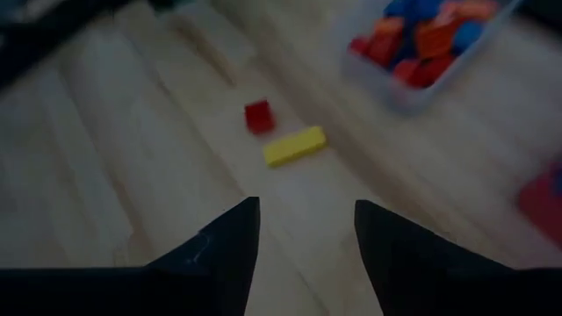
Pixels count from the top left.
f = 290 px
The depth of the yellow block at [303, 143] is 32.8 centimetres.
To be level with the blue block at [469, 33], the gripper must still advance 24.1 centimetres.
The separation between the fingertips and the small red block at [260, 122] measures 24.3 centimetres.
Relative to my fingers, the blue block at [469, 33] is on my right.
